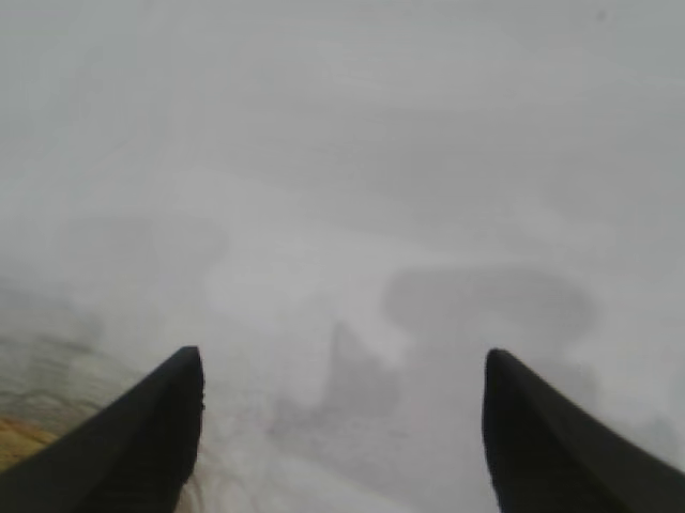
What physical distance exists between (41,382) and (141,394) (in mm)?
260

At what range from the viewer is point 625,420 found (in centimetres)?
23.3

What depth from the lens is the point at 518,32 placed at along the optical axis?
284 millimetres

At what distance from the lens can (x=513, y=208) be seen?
26.5 cm

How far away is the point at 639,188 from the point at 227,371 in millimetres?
218

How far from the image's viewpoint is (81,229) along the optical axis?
0.330 metres

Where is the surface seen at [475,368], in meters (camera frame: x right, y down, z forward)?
(0.060, 0.057, 0.253)

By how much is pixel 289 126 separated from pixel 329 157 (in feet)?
0.103

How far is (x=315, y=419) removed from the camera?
0.879 feet

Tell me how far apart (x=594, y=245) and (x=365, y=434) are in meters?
0.137

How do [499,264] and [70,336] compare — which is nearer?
[499,264]

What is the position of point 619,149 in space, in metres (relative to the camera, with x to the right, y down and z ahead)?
(0.127, -0.045, 0.258)

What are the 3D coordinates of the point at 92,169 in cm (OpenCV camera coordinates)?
(-15.5, -4.6, 33.8)

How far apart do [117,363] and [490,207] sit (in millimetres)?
216

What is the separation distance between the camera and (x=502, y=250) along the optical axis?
26.2 centimetres

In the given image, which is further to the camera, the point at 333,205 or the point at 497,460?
the point at 333,205

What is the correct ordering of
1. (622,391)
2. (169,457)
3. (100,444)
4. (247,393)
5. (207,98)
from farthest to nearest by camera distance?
1. (207,98)
2. (247,393)
3. (622,391)
4. (169,457)
5. (100,444)

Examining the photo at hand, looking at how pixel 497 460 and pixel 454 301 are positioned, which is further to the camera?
pixel 454 301

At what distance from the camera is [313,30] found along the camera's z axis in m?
0.318

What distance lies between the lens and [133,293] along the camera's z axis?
0.311m

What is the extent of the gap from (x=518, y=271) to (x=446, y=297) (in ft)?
0.116

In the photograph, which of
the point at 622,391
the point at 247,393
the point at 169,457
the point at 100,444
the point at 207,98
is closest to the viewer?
the point at 100,444

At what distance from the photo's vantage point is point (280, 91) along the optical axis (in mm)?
315
